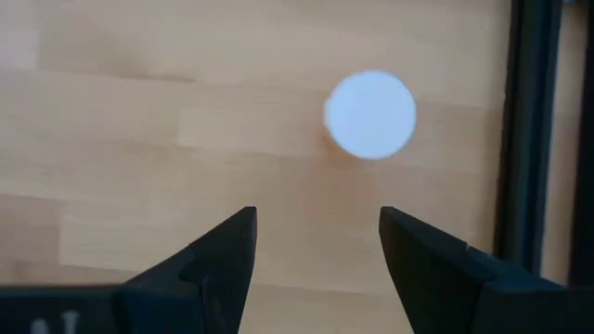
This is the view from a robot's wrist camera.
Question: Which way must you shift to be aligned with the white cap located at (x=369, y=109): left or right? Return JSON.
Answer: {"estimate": "right"}

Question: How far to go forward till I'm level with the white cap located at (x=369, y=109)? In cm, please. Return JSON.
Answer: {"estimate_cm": 5.5}

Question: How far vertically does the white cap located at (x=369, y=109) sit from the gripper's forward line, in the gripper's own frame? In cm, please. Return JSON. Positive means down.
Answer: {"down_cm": -2.9}

